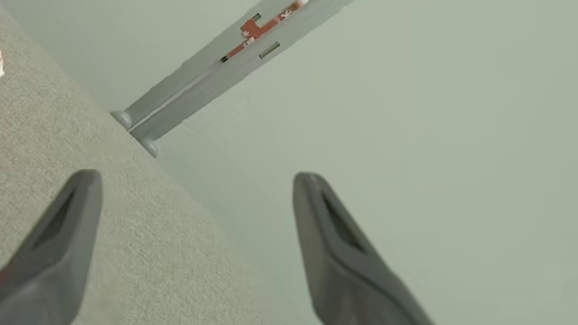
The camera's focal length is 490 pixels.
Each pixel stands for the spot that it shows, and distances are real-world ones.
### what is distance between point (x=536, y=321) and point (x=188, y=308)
about 98.1 centimetres

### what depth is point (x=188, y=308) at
about 35.5 centimetres

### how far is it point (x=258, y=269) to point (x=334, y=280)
about 49.1 centimetres

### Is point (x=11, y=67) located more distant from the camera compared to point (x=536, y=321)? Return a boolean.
false

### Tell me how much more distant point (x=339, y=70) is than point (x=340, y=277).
about 69.2 centimetres

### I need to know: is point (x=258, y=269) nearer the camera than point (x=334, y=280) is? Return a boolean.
false

